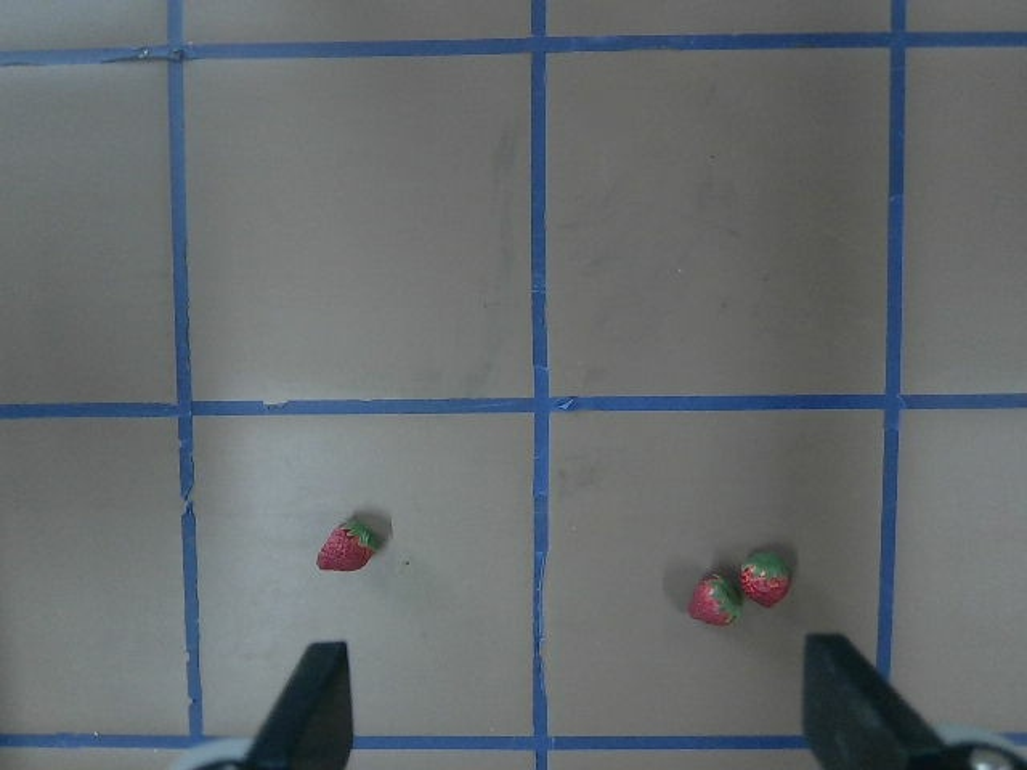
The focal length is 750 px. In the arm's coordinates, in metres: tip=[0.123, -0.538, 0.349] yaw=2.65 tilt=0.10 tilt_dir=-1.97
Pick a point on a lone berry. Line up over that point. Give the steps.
Lone berry: pixel (349, 546)
Going straight down, the gripper lands at: (544, 470)
Offset right in the picture ≈ -0.130 m
Offset up in the picture ≈ -0.043 m
Picture right, in the arm's axes = (cos(yaw), sin(yaw)) = (cos(2.65), sin(2.65)) = (-0.882, 0.472)
Picture up, in the arm's axes = (-sin(yaw), cos(yaw)) = (-0.472, -0.882)
Move = offset right × picture right + offset up × picture up = -0.130 × (-0.882, 0.472) + (-0.043) × (-0.472, -0.882) = (0.135, -0.023) m
Target = tip + move = (0.123, -0.538) + (0.135, -0.023) = (0.258, -0.561) m
Distance to move = √(0.135² + (-0.023)²) = 0.137 m
Lined up before the move (within 0.02 m)? 0.137 ≥ 0.02, so no
